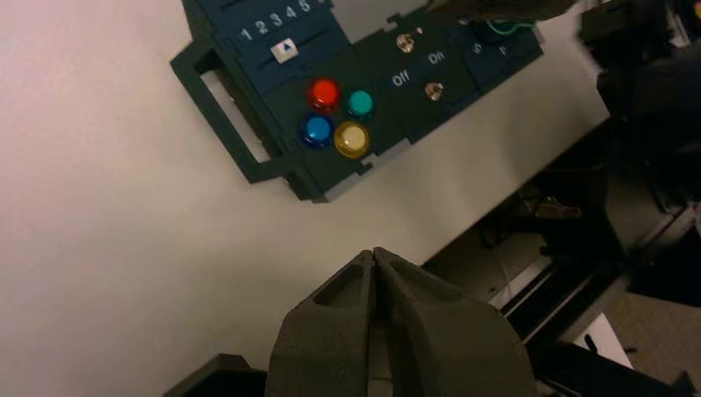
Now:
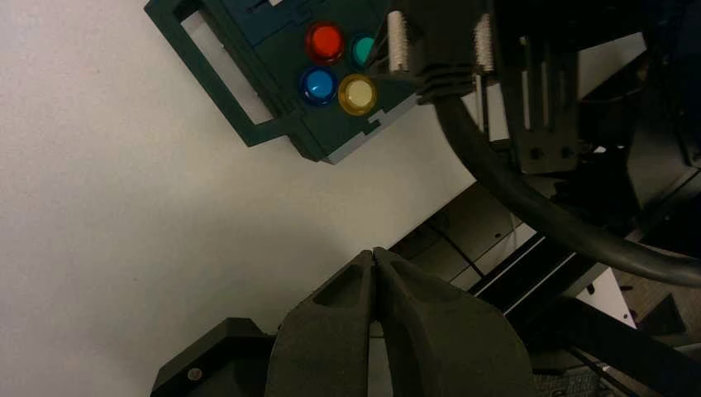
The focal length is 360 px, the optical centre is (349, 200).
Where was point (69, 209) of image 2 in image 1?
[72, 245]
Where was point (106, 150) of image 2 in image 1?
[115, 189]
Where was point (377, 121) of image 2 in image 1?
[370, 164]
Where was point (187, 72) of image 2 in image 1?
[198, 122]
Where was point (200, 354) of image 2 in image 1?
[189, 391]
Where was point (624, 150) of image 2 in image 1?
[601, 194]
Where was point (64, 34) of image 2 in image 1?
[92, 87]
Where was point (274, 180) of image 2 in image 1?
[272, 223]
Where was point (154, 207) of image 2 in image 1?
[155, 245]
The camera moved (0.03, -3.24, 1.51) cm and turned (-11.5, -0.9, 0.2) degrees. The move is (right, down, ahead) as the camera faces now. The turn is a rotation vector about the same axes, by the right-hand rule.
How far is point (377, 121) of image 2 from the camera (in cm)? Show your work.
Match in image 1: (370, 164)
Lens distortion: small
Corrected for the turn = (370, 164) rotated by (11.5, 0.9, -0.2) degrees = (376, 88)
Shift in y = 88 - 121 = -33 px
Pixels from centre = 88 - 200 = -112 px
Depth = (focal length × move down - pixels from centre × move ahead) / shift = (360 × (-3.24) - (-112) × 1.51) / (-33) = (-1166.4 - (-169.12)) / (-33) = -997.28 / (-33) = 30.2 cm
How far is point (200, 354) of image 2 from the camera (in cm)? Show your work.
Match in image 1: (189, 391)
Lens distortion: small
Corrected for the turn = (189, 391) rotated by (11.5, 0.9, -0.2) degrees = (208, 306)
Shift in y = 306 - 354 = -48 px
Pixels from centre = 306 - 200 = 106 px
Depth = (focal length × move down - pixels from centre × move ahead) / shift = (360 × (-3.24) - 106 × 1.51) / (-48) = (-1166.4 - 160.06) / (-48) = -1326.46 / (-48) = 27.6 cm
